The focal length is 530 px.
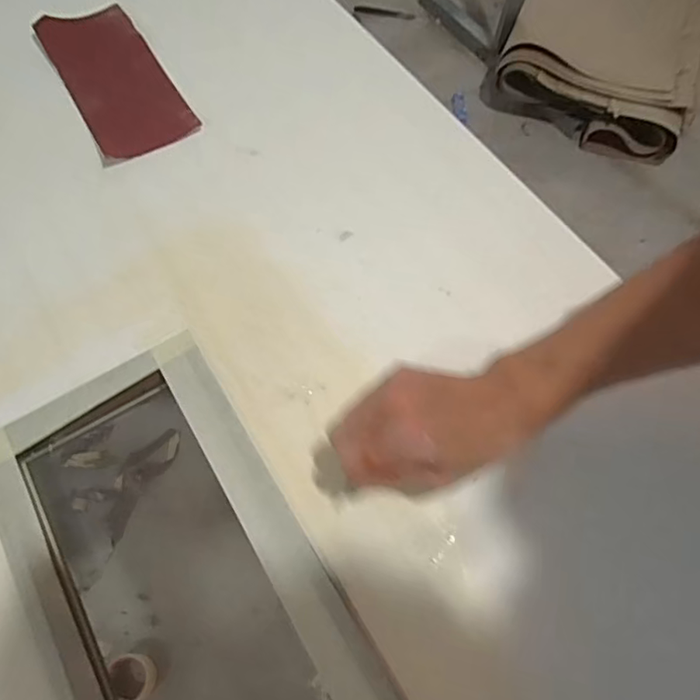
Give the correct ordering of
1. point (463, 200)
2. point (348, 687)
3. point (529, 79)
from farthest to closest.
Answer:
point (529, 79), point (463, 200), point (348, 687)

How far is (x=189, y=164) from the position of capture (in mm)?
509

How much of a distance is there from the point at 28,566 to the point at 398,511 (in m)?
0.257

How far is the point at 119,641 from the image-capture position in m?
1.053

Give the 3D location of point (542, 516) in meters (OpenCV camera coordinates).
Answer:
(0.129, 0.114, 0.367)

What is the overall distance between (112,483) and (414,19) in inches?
73.76

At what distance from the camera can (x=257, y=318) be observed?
430mm

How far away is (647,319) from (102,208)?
0.448m

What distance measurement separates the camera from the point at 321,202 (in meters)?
0.494

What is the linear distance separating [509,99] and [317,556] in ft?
5.863

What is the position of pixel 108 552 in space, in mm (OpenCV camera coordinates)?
(-556, 465, 1151)

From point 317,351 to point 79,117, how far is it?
0.359 m

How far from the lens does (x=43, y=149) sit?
520 mm

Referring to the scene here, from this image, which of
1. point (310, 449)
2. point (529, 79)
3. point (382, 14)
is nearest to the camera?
point (310, 449)

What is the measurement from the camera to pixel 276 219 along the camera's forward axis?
0.479 meters

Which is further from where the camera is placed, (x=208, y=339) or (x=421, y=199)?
(x=421, y=199)

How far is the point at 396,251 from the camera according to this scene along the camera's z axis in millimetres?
469

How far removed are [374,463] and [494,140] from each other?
167.4cm

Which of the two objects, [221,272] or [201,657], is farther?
[201,657]

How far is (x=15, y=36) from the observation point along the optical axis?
608 millimetres

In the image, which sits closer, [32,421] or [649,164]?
[32,421]

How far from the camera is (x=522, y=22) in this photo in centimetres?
173.7

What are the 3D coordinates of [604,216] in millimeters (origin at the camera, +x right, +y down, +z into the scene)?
(757, -396, 1702)
